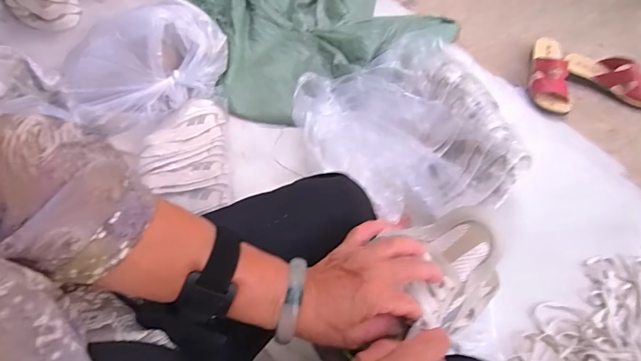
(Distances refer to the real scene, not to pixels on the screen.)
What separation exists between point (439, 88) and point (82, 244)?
738 mm

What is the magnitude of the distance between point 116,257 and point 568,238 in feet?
2.761

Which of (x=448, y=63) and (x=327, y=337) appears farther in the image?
(x=448, y=63)

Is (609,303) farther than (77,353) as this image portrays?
Yes

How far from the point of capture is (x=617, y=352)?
26.35 inches

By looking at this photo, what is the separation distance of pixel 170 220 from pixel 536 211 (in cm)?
78.4

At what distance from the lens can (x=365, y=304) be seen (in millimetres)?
297

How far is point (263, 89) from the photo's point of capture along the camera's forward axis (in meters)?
1.016

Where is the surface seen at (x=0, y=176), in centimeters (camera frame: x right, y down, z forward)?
(-17.0, -0.2, 21.3)

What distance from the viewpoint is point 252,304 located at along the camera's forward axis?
28.8 centimetres

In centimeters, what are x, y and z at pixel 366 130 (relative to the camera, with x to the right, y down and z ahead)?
(8.7, -9.5, 75.5)

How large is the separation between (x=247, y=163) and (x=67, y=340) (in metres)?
0.795

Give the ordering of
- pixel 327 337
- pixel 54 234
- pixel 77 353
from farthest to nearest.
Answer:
pixel 327 337
pixel 54 234
pixel 77 353

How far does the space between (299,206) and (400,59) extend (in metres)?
0.584

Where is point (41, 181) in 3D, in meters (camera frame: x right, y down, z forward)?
(-0.160, 0.000, 0.230)

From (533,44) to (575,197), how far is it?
432 mm

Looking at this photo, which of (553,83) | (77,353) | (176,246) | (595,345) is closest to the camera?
(77,353)

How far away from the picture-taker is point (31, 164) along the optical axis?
221 millimetres

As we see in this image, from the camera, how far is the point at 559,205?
836mm

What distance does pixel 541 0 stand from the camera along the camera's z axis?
1.146 metres

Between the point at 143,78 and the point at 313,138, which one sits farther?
the point at 143,78

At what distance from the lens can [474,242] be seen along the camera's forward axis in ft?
1.229

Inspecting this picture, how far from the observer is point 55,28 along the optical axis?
1.224 m
